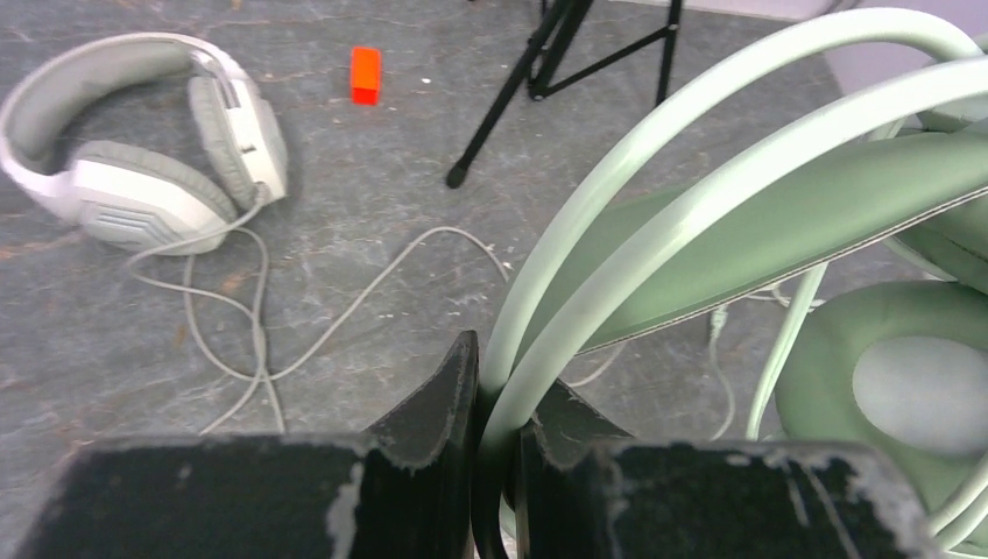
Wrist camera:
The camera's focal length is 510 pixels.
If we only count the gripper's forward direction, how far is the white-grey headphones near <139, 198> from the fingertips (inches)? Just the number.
6.9
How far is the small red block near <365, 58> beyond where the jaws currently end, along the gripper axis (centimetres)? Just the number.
41.2
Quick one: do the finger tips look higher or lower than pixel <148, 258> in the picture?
lower
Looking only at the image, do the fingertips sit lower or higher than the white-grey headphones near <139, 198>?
lower
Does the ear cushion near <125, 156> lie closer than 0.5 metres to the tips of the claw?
yes
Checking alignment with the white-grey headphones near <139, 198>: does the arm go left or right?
left
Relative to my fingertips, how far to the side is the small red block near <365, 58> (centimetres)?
13.2 to the left
